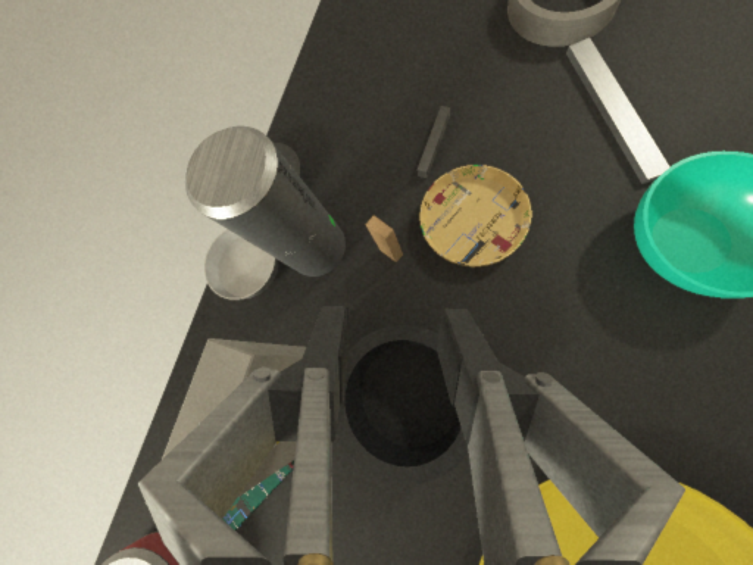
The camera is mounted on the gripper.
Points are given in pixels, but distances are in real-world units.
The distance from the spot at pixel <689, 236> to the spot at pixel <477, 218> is 148 millimeters.
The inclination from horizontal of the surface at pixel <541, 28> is 90 degrees.
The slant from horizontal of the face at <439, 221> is 0 degrees.
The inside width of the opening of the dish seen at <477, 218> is 82 millimeters.
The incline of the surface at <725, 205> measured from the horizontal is 40 degrees.
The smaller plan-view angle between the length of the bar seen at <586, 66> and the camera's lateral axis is 73 degrees.
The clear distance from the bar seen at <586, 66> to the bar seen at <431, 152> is 111 millimeters.
